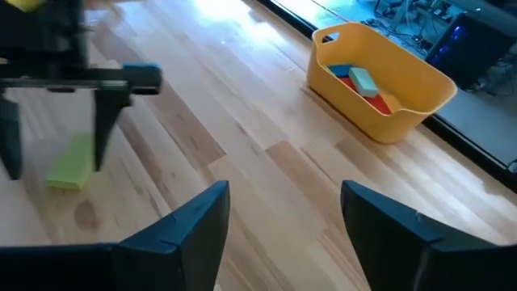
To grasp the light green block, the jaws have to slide left.
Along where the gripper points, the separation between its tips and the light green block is 13.6 centimeters.
